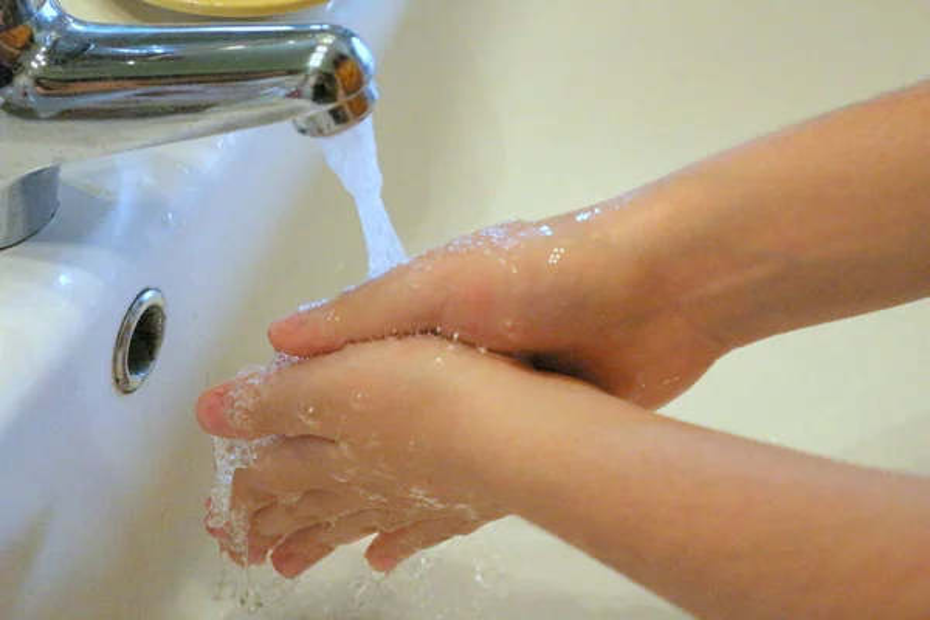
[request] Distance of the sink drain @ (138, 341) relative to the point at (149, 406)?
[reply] Approx. 2.0 cm.
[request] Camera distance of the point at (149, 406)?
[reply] Approx. 43.8 cm.
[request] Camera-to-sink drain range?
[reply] Approx. 43.1 cm.
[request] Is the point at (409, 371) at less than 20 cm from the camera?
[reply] No.
